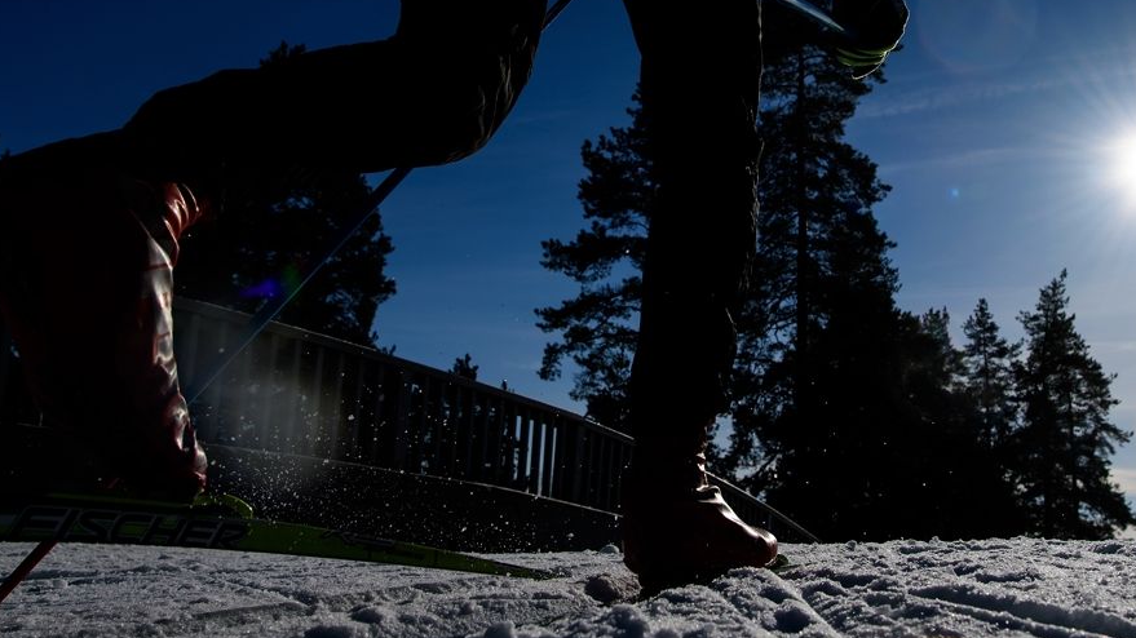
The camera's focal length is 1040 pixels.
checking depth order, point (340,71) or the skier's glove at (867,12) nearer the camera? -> point (340,71)
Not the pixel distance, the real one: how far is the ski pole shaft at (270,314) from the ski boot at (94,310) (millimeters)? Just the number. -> 399
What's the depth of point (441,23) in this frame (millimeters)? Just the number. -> 933
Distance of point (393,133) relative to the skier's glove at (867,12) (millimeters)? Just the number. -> 572
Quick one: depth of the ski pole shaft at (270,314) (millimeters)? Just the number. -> 1182
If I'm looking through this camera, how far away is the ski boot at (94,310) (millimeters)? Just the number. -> 786
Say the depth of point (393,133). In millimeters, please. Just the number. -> 891
